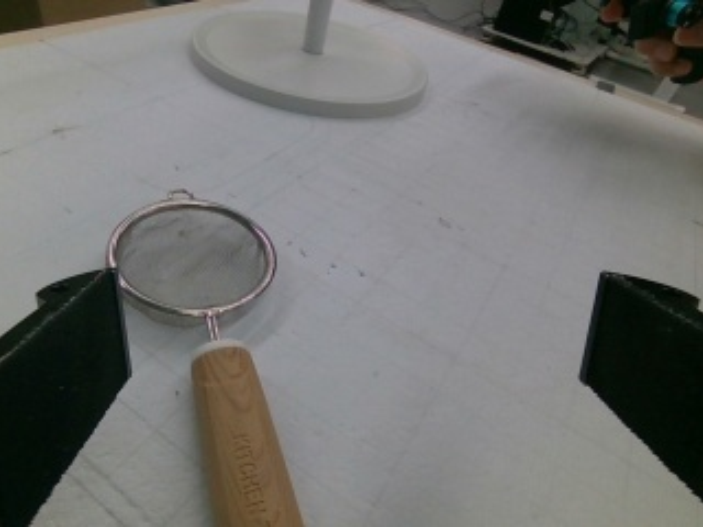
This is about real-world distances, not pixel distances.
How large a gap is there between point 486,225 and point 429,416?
0.15 m

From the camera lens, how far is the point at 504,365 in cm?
21.2

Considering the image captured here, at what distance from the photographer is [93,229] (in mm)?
214

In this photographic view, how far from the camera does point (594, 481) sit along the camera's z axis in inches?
7.09

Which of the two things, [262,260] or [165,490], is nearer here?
[165,490]

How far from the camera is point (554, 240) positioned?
0.988 ft

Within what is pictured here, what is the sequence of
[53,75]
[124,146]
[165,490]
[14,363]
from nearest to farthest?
[14,363]
[165,490]
[124,146]
[53,75]

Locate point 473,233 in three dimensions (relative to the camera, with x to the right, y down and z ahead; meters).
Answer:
(0.070, -0.017, 0.285)

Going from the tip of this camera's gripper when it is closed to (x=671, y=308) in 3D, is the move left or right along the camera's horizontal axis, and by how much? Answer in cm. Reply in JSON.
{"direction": "right", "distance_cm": 5.3}

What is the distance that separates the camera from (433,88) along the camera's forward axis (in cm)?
45.8

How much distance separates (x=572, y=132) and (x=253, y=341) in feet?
1.24

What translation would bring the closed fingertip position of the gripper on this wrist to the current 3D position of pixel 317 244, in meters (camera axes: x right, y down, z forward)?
(-0.017, -0.017, 0.131)

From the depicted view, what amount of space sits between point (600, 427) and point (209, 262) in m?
0.18

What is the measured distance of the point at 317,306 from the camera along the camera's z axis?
0.21 m

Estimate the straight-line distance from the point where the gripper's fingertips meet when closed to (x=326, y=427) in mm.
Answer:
75

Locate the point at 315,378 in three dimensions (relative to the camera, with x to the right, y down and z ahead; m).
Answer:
(-0.014, 0.044, 0.183)

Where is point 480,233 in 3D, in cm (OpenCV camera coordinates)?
(7.4, -1.7, 28.6)

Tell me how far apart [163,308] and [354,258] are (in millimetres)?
101

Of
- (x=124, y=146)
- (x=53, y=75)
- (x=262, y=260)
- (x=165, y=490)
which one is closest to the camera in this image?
(x=165, y=490)

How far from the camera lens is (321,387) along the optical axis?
181 millimetres

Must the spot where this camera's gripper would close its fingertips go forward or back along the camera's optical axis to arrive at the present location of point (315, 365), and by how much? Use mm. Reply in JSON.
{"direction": "forward", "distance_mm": 74}

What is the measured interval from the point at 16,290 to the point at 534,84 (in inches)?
20.83

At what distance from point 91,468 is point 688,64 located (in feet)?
1.50

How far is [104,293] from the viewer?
8.4cm

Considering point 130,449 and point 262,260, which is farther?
point 262,260

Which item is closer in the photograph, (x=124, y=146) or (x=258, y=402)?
(x=258, y=402)

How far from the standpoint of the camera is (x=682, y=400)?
78 mm
